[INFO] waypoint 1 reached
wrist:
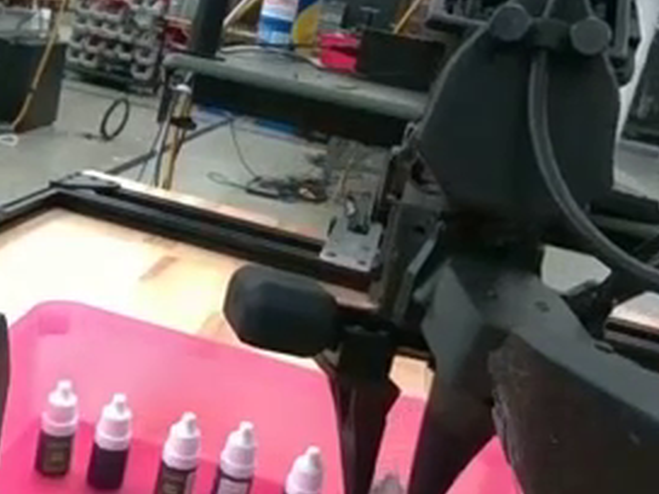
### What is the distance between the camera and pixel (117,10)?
173.9 inches.

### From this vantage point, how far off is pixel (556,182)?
10.2 inches.

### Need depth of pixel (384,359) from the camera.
14.0 inches.

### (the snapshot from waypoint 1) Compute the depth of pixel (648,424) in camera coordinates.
3.3 inches.

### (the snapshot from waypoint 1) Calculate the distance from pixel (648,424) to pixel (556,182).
7.2 inches.

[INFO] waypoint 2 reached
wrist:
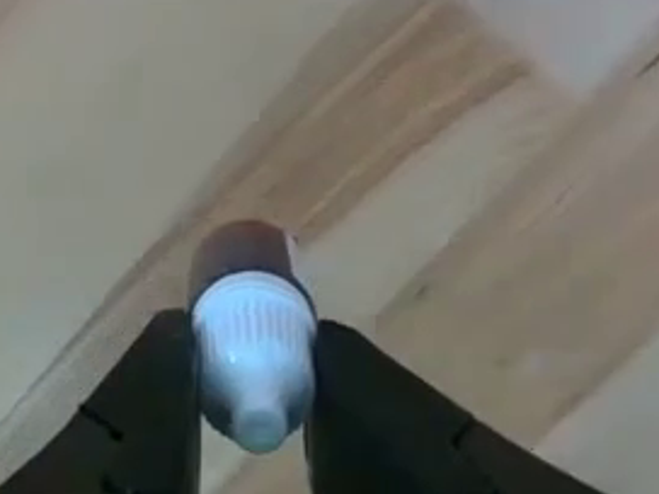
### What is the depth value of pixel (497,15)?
5.7 inches.

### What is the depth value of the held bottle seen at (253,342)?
3.6 inches.

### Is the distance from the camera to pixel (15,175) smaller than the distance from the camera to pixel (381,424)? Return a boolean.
False

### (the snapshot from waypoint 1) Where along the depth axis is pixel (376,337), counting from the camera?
13.8 inches.

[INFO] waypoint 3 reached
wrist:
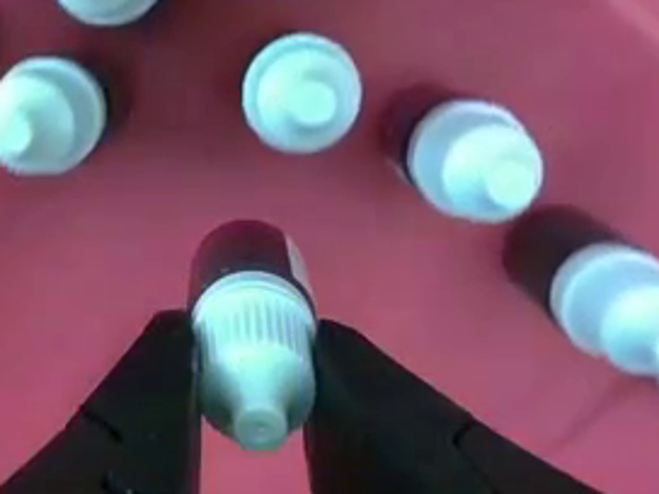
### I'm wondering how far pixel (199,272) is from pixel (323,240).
1.9 inches.

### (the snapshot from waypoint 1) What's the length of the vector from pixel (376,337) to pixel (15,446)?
8.7 inches.

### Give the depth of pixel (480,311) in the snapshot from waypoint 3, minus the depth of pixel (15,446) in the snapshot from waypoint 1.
-10.1 inches.

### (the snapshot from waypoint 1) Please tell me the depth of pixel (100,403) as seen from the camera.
17.8 inches.

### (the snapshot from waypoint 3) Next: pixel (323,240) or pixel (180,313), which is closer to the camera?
Pixel (180,313).

